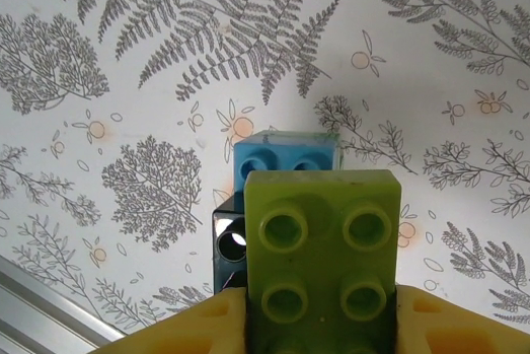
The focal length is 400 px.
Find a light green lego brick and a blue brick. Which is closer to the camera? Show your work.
Light green lego brick: pixel (321, 227), depth ≈ 8.6 cm
Blue brick: pixel (269, 149), depth ≈ 12.5 cm
Compare the depths: 8.6 < 12.5
Answer: light green lego brick
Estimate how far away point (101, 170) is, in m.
0.216
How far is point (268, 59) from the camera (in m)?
0.194
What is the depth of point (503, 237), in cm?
19.6
